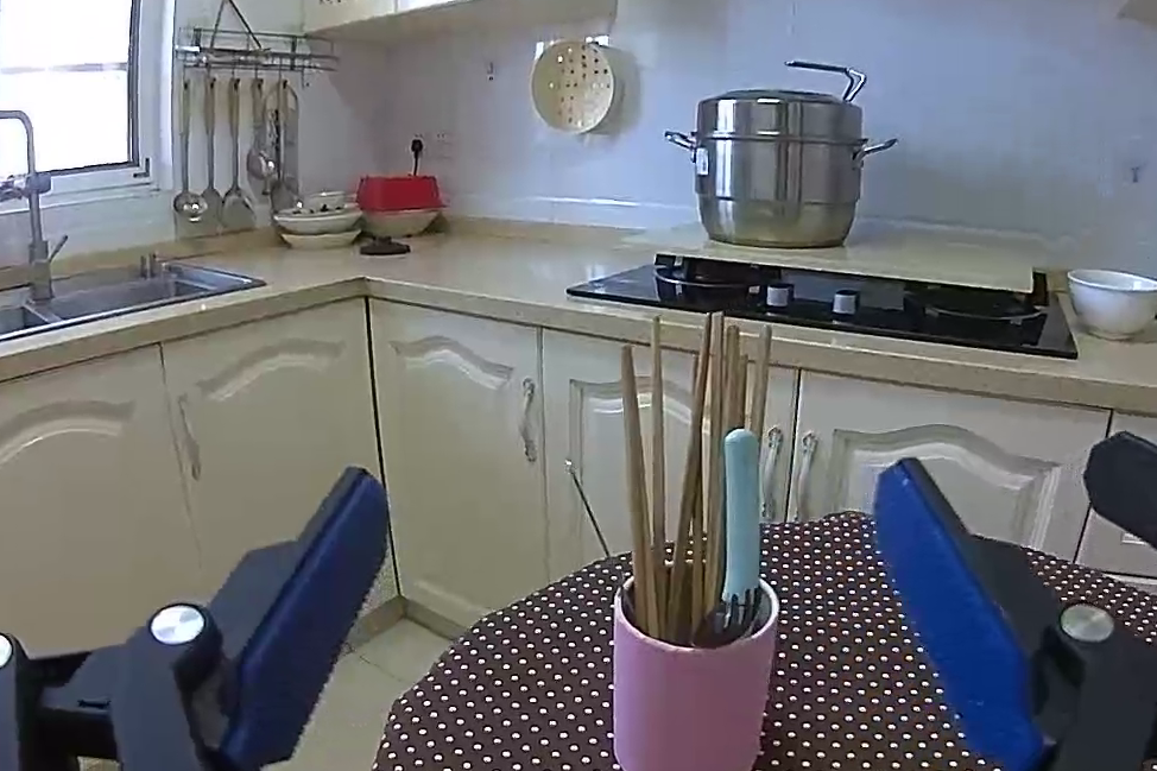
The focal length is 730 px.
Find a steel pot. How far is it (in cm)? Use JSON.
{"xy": [783, 170], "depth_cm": 108.5}
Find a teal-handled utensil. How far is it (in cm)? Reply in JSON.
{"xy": [741, 509], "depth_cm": 34.5}
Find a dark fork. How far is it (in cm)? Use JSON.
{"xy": [735, 615], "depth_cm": 33.1}
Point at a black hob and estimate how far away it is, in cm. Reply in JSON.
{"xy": [824, 301], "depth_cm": 103.7}
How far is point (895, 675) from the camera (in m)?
0.396
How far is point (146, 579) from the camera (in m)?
0.886
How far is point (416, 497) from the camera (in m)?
1.316
